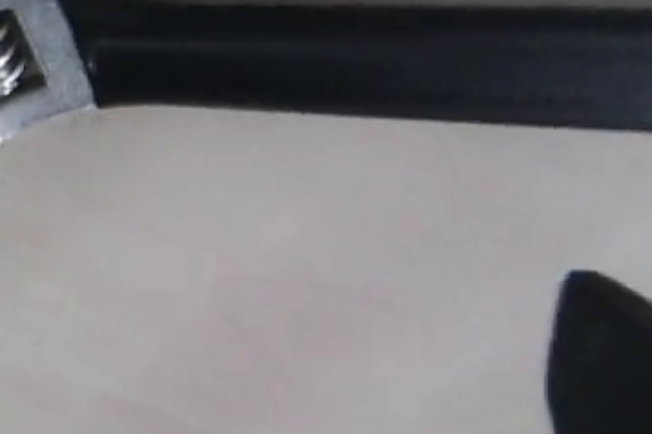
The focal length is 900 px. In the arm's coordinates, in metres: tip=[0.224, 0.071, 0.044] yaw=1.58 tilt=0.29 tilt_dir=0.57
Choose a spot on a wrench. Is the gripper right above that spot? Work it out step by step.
Wrench: pixel (238, 46)
Spot straight below the gripper: (175, 113)
Offset right in the picture ~ 0.009 m
Offset up in the picture ~ 0.018 m
Picture right, in the arm's axes = (cos(yaw), sin(yaw)) = (cos(1.58), sin(1.58)) = (-0.009, 1.000)
Picture up, in the arm's axes = (-sin(yaw), cos(yaw)) = (-1.000, -0.009)
Move = offset right * picture right + offset up * picture up = 0.009 * (-0.009, 1.000) + 0.018 * (-1.000, -0.009) = (-0.018, 0.009) m
New position = tip + move = (0.224, 0.071) + (-0.018, 0.009) = (0.206, 0.080) m
Distance to move = sqrt((-0.018)**2 + 0.009**2) = 0.02012 m
Lined up (within 0.02 m)? 0.02012 >= 0.02, so no
